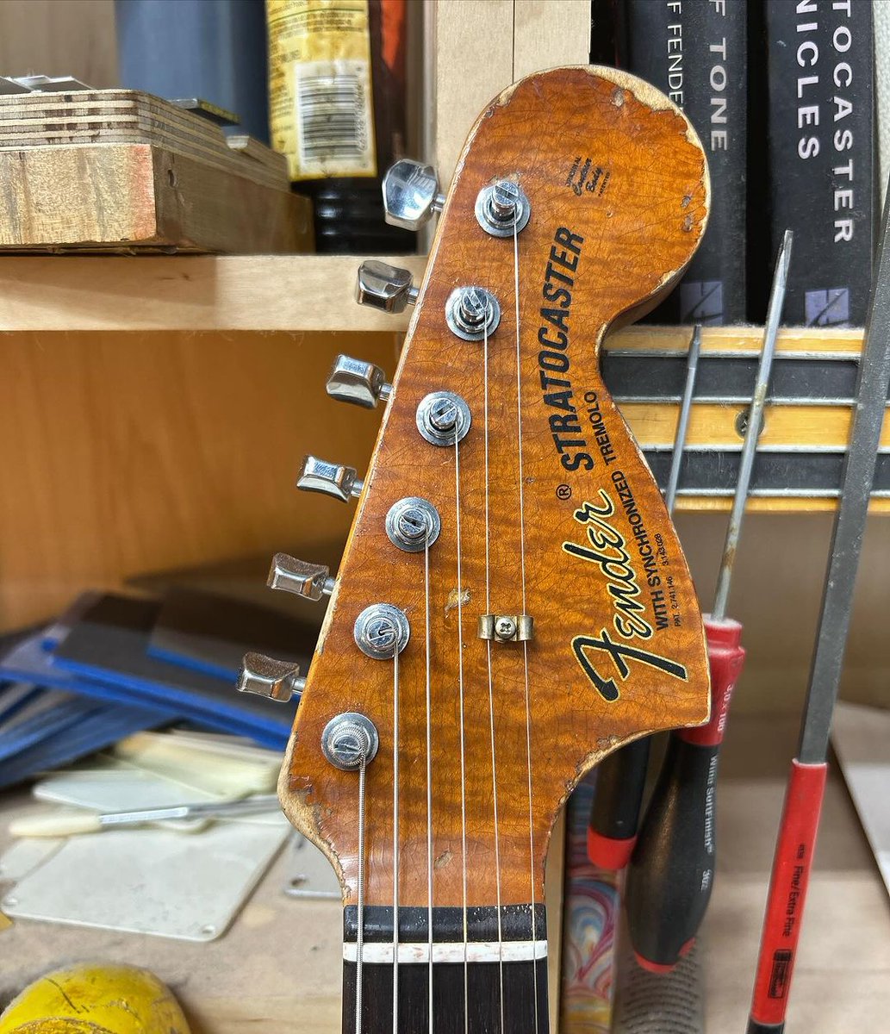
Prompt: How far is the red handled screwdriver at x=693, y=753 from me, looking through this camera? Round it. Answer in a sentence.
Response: The red handled screwdriver at x=693, y=753 appears at a camera distance of 28 cm.

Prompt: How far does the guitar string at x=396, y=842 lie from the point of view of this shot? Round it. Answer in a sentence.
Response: Measured from the camera, the guitar string at x=396, y=842 is 25 cm away.

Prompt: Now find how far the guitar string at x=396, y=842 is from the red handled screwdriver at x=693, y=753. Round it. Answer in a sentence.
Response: The distance from the red handled screwdriver at x=693, y=753 to the guitar string at x=396, y=842 is 8 cm.

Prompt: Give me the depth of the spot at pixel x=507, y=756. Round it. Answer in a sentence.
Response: Measured from the camera, the spot at pixel x=507, y=756 is 25 cm away.

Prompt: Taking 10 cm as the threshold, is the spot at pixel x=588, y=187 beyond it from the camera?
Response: yes

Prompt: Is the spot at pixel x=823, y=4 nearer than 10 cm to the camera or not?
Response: no

